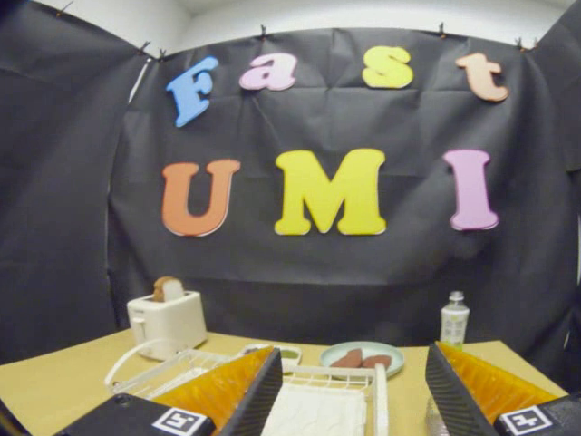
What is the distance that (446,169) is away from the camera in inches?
32.00

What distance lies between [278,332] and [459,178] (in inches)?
31.56

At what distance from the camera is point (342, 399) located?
0.408 metres

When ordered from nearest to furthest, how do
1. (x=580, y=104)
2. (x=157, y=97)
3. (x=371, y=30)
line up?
(x=580, y=104), (x=371, y=30), (x=157, y=97)

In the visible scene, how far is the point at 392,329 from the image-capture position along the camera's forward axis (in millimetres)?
779

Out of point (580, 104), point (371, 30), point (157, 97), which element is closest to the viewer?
point (580, 104)

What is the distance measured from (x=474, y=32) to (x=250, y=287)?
154.9 centimetres

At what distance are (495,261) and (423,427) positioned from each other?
2.190ft

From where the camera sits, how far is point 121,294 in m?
0.998

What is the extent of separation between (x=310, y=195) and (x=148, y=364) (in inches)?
27.93

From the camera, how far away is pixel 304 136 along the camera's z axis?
929 millimetres

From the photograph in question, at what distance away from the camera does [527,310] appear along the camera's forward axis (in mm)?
666

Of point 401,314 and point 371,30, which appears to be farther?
point 371,30

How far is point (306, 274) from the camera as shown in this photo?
0.864m

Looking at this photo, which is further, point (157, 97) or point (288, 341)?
point (157, 97)

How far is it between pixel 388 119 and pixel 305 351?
2.788 feet

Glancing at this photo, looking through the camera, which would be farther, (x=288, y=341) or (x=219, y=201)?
(x=219, y=201)

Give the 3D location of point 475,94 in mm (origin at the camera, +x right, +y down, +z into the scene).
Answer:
(636, -541, 817)

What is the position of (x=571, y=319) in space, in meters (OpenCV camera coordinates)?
(0.943, 0.398, 0.585)

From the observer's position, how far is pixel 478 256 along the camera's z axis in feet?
2.461

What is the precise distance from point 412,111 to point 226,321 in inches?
40.14

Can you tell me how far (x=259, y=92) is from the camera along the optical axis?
98.7 centimetres

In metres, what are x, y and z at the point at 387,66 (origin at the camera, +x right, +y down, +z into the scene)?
(0.323, -0.664, 0.914)
